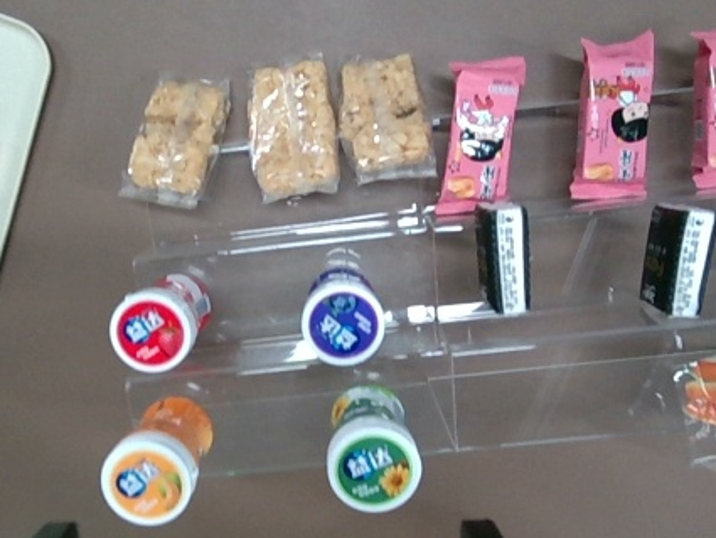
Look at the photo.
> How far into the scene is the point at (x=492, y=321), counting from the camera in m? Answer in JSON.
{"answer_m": 0.602}
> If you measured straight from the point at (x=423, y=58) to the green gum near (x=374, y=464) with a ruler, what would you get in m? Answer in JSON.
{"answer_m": 0.353}
